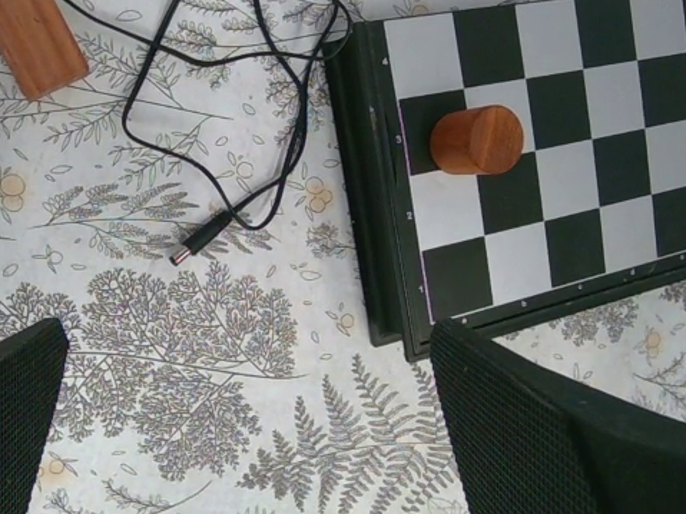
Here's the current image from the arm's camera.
How far forward along the tool axis does the wooden block @ <35, 40> sit relative to the gripper's fingertips, in cm?
=> About 14.8 cm.
Figure out whether the wooden block @ <35, 40> lies left or right of the hand.
=> Left.
left or right of the jaws: the wooden cylinder @ <477, 133>
=> Right.
How much further along its pointing direction must the tool tip go to reach the level of the wooden cylinder @ <477, 133>, in cm?
=> About 12.1 cm.
